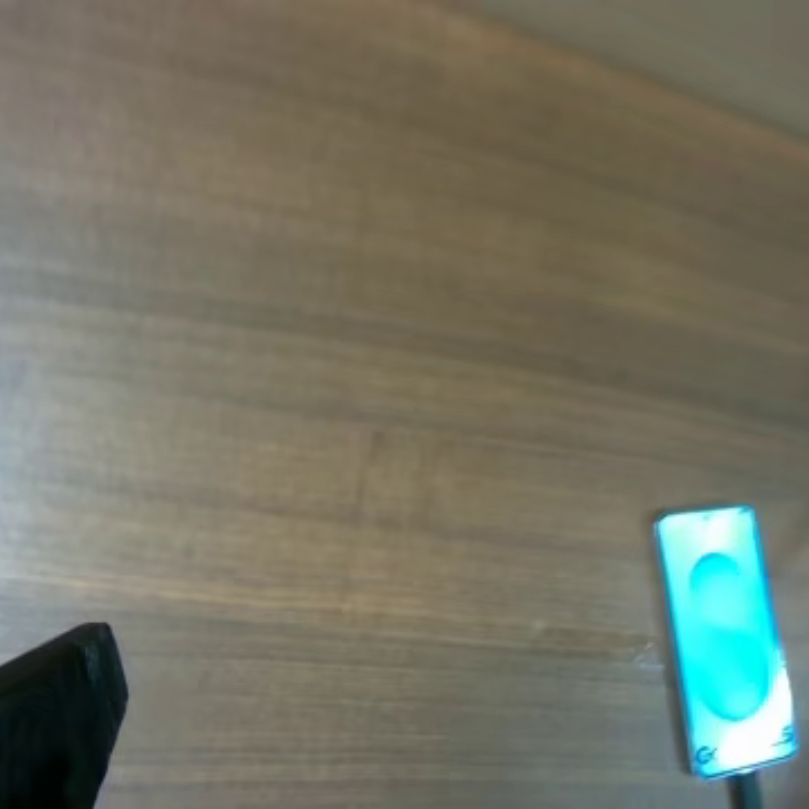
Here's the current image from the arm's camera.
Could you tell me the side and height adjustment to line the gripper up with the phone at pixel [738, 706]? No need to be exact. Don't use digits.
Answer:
right: fourteen centimetres, down: twenty-six centimetres
